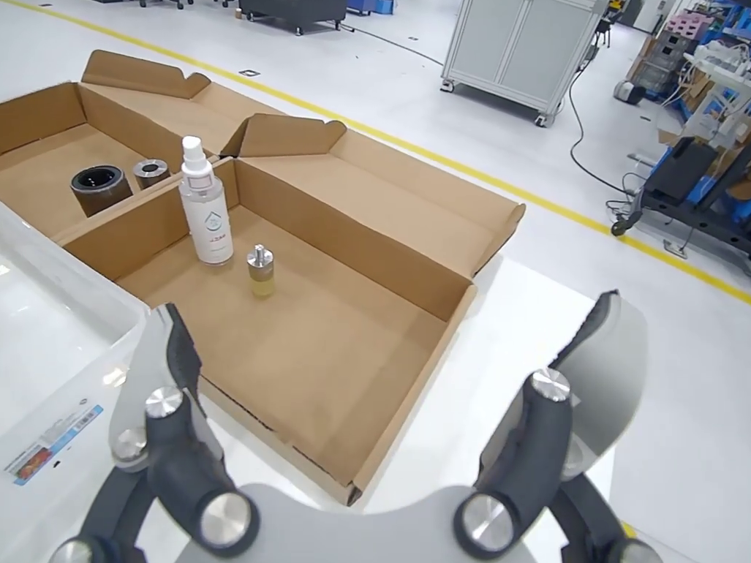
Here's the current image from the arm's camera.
**Question:** For the slowest grab of the white spray bottle at 205,208, should the gripper parked at the left or right edge of the picture be used?
**Answer:** Right

**Question:** Turning the camera which way, left or right, would fail to move the small silver cylinder at 151,173 toward the centre of the frame?
**Answer:** Right

**Question:** Is the white spray bottle at 205,208 closer to the image's right edge than to its left edge?
**Answer:** No

